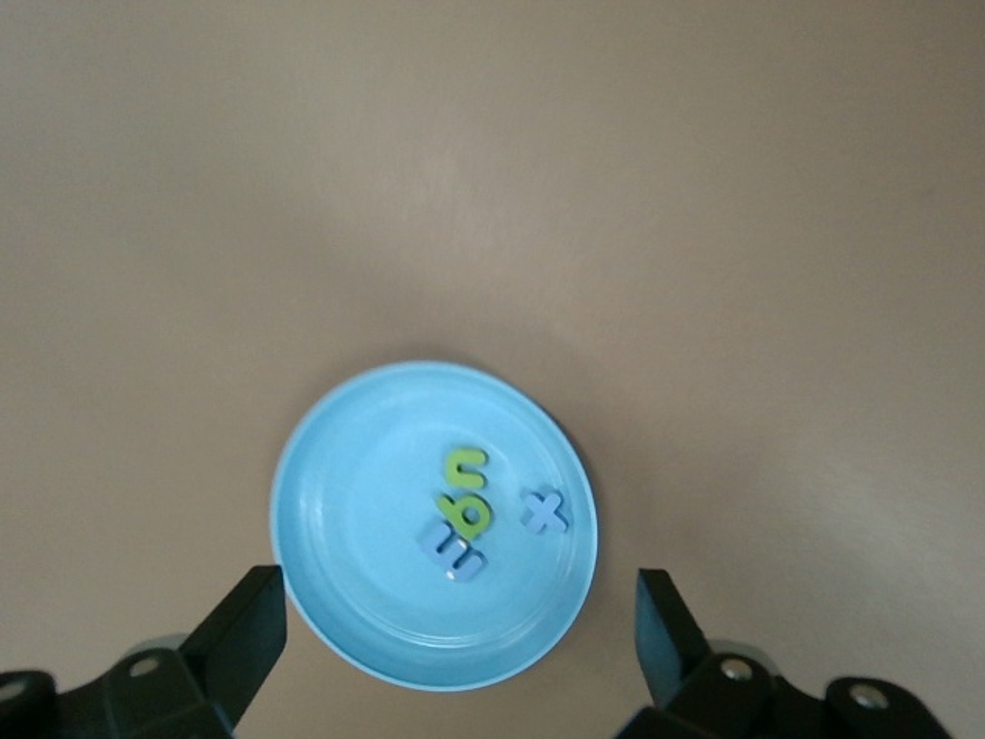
to reach the bright blue plate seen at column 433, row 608 the gripper should move how much each direction in its frame
In mm, please. Reply in plain English.
To get to the bright blue plate: 31 mm left, 103 mm down and 204 mm forward.
